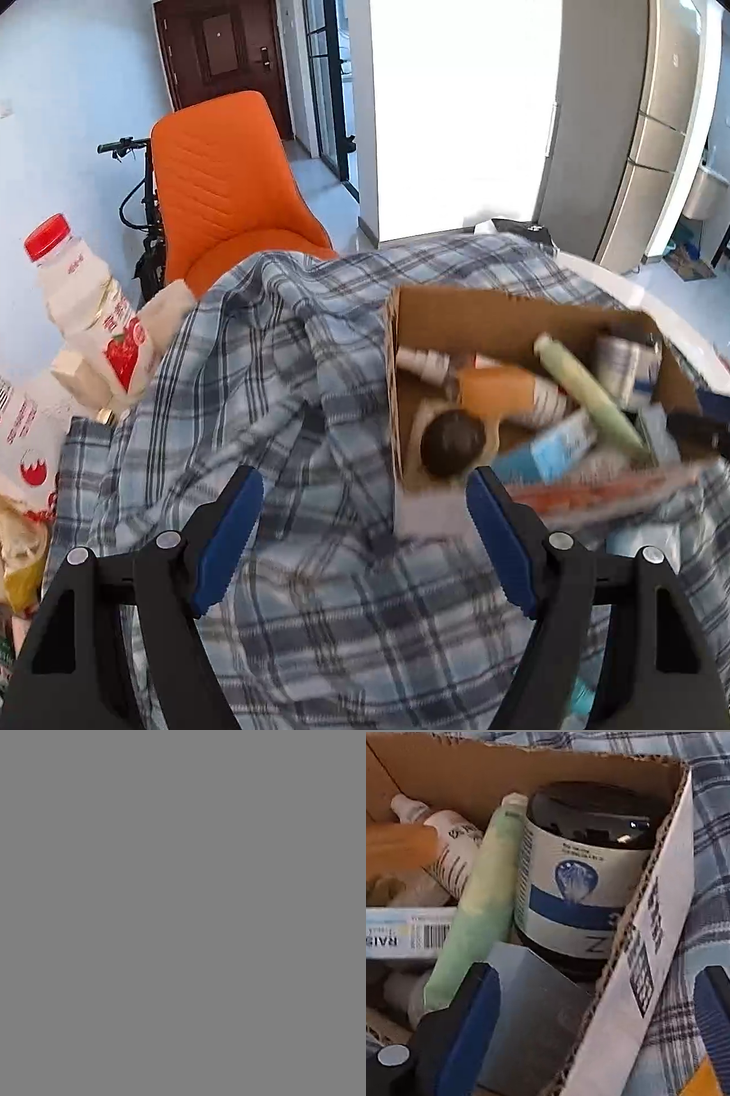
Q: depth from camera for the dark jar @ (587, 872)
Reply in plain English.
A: Its depth is about 0.131 m.
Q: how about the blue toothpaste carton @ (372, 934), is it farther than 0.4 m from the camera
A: Nope
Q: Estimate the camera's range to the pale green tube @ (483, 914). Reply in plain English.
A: The pale green tube @ (483, 914) sits about 0.156 m away.
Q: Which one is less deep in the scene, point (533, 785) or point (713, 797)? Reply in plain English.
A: It looks like point (533, 785) is nearer.
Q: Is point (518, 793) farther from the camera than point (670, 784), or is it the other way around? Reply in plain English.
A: Point (518, 793) is farther.
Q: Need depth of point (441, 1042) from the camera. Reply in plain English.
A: It's roughly 0.086 m from the lens.
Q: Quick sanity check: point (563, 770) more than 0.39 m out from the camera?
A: Nope
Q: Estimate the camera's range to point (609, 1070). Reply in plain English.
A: Approximately 0.132 m.
